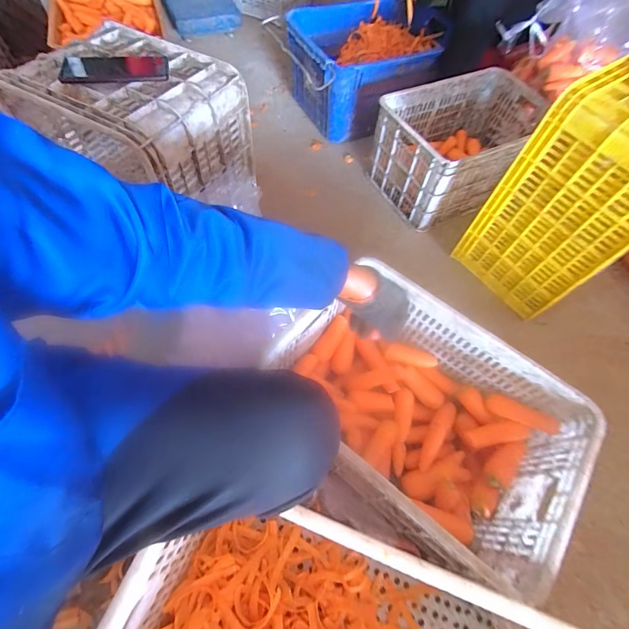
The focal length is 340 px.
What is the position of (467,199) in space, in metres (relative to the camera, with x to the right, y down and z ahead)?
(0.516, -0.386, 1.148)

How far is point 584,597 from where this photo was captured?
26.56 inches

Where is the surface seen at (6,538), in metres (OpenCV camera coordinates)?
(-0.164, 0.120, 0.182)

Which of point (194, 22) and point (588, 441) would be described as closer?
point (588, 441)

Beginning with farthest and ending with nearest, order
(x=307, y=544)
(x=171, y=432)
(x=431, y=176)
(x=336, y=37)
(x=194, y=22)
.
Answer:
(x=194, y=22) > (x=336, y=37) > (x=431, y=176) > (x=307, y=544) > (x=171, y=432)

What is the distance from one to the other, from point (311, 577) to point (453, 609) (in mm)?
282

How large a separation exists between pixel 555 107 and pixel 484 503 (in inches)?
31.67

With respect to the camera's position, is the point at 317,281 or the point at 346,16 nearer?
the point at 317,281

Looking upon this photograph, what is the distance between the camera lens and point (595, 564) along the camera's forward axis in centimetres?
71.3

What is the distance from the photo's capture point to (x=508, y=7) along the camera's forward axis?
1.228 m

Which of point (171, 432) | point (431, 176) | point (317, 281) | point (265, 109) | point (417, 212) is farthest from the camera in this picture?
point (265, 109)

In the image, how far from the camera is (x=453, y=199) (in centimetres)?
111.1

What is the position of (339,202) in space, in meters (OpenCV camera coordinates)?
(0.090, -0.396, 1.205)

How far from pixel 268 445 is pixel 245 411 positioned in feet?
0.134

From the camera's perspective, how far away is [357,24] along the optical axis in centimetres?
135.2

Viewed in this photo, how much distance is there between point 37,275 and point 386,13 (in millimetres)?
1691

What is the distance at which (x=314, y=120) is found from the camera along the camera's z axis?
135.9 centimetres

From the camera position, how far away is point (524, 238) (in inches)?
34.13

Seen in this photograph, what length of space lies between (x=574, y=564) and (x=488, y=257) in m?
0.736

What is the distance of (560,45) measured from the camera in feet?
3.649

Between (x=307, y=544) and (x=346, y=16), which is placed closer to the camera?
(x=307, y=544)

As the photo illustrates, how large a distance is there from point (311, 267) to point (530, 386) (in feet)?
1.762

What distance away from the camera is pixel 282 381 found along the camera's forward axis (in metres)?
0.385
